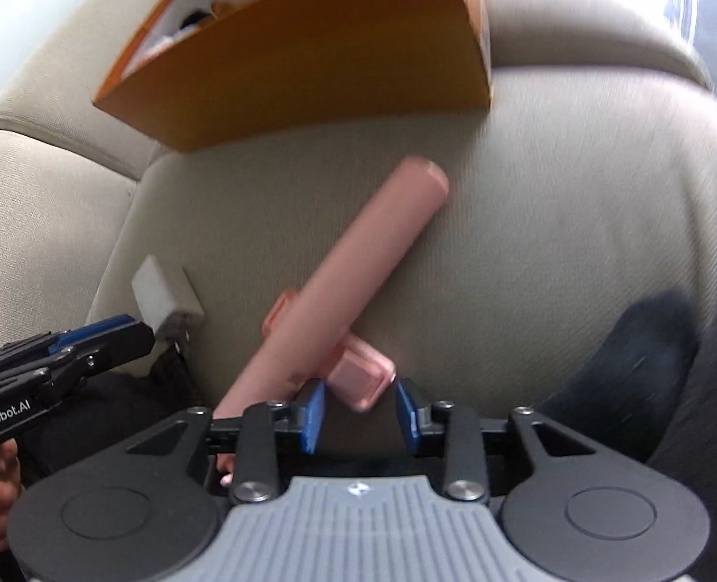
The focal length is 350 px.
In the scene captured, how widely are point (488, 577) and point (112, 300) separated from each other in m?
0.38

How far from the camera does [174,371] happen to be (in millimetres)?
202

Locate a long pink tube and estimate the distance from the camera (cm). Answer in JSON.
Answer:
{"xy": [347, 276], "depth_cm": 15.9}

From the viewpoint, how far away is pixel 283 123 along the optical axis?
0.819ft

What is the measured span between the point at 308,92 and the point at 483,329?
179mm

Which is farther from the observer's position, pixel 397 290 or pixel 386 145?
pixel 386 145

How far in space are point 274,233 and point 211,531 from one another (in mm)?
194

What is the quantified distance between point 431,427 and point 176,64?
0.821 feet

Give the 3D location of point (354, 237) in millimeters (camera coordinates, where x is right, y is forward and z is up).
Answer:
(-2, 164, 25)

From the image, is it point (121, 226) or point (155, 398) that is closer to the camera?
point (155, 398)

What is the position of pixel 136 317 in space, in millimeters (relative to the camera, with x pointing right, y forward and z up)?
(-191, 268, -22)

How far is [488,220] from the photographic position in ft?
0.55

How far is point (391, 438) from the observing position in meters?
0.16

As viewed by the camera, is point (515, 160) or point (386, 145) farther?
point (386, 145)

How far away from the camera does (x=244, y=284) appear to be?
220 millimetres

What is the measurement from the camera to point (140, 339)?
0.16m

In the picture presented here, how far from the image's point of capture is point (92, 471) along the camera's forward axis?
50mm

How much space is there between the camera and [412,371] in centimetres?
16.2

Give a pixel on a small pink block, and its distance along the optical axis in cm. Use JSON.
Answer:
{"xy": [361, 376], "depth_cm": 16.0}
